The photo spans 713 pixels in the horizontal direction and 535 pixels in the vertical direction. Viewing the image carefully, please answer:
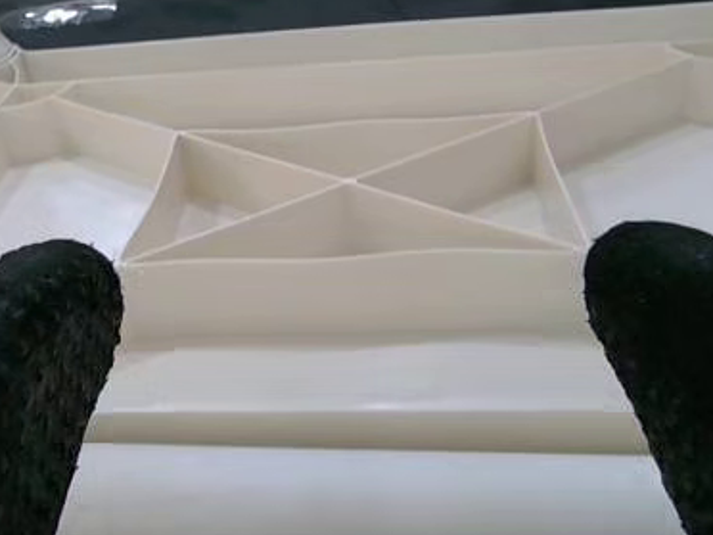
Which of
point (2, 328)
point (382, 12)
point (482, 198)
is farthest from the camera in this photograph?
point (382, 12)

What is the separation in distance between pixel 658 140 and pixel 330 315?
182mm

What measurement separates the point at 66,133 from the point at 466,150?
0.664 feet

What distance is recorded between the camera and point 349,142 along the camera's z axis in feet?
1.13

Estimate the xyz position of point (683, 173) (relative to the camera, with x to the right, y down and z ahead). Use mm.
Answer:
(131, -38, 319)

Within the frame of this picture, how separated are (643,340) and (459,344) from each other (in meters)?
0.14

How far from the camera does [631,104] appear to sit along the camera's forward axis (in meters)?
0.34

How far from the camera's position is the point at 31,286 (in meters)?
0.08

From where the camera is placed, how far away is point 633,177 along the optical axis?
1.052ft

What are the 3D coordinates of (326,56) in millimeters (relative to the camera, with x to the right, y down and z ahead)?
(-15, -114, 413)

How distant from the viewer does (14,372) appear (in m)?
0.07

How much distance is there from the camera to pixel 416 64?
1.224 ft

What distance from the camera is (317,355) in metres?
0.24

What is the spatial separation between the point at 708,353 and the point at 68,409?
0.07 meters

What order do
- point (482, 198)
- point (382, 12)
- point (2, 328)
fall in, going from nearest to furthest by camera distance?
point (2, 328)
point (482, 198)
point (382, 12)

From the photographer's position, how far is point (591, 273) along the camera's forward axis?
10.5cm

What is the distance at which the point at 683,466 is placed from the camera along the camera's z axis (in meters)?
0.09

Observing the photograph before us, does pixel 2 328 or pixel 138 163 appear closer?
pixel 2 328

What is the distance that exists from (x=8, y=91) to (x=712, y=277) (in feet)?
1.30

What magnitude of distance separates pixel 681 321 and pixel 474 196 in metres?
0.23

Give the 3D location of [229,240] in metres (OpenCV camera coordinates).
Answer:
(-0.043, -0.009, 0.264)

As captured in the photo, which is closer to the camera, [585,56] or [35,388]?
[35,388]

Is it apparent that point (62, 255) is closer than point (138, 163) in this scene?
Yes
